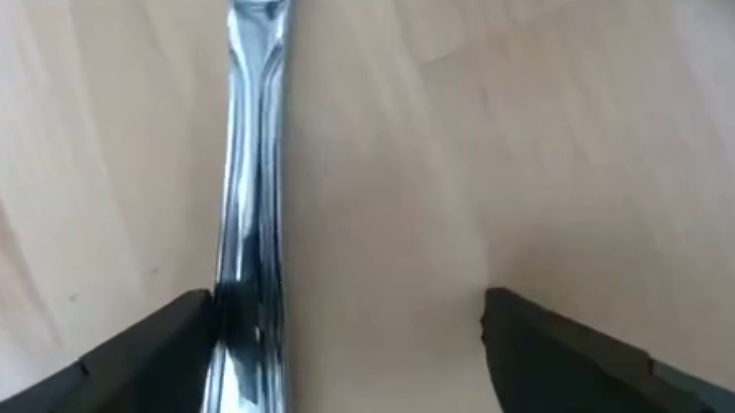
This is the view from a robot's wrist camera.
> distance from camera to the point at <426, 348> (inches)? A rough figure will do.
4 in.
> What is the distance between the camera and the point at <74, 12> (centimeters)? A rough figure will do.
10 cm.
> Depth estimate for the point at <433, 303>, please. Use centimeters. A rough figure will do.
11 cm.
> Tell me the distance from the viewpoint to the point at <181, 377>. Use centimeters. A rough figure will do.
8 cm.
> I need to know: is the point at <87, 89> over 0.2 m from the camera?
No.
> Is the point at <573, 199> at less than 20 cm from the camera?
Yes.
